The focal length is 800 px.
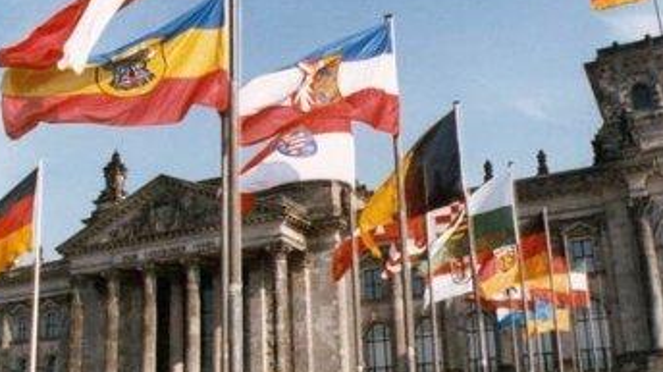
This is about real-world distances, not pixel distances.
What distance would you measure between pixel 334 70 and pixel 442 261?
8578mm

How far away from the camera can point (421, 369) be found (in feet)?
139

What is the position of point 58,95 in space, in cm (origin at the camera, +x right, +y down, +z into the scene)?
(-366, -121, 1066)

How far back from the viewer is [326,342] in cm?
4371

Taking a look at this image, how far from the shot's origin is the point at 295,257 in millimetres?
45725

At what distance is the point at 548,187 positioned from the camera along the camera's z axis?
40.9 m

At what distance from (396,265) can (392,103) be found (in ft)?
18.3

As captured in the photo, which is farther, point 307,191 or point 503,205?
point 307,191

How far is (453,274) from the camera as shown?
74.4 ft

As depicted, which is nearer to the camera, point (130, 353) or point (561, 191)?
point (561, 191)

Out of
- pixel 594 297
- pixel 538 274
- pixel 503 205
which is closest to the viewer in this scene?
pixel 503 205

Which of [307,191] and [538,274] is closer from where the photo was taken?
[538,274]

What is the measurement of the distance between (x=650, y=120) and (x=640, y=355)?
11.6 m

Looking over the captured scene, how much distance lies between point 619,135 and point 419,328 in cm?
1409

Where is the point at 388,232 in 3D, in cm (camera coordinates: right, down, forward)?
(139, 114, 1975)

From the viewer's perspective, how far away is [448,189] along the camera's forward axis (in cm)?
1716

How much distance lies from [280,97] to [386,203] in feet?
15.7

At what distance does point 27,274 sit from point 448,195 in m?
46.7

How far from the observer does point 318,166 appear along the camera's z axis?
15.7 m

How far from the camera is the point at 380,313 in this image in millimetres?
43800

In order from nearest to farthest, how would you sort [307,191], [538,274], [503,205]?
[503,205] → [538,274] → [307,191]

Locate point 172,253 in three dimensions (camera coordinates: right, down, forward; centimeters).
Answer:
(-934, 396, 4661)

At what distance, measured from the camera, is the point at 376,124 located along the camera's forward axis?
610 inches
